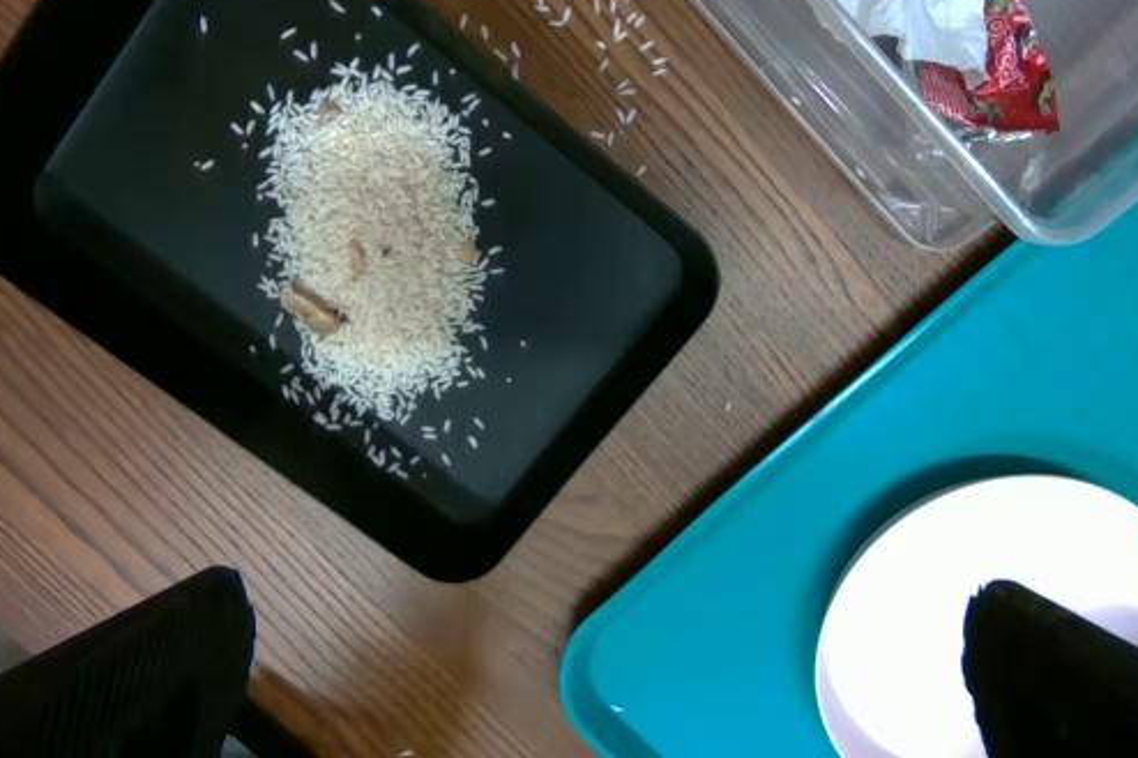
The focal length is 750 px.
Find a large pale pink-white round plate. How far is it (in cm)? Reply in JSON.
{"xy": [1042, 531], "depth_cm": 35.6}
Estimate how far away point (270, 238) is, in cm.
32.9
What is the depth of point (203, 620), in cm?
8.4
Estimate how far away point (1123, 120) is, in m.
0.32
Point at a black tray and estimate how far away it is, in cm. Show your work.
Location: (74, 196)
Edges: (35, 10), (614, 420)
Size in pixels = sqrt((614 - 35)^2 + (420 - 10)^2) = 709 px
True size: about 29.7 cm
Distance from the camera = focal length * true size / size in pixels = 750 * 29.7 / 709 = 31.4 cm
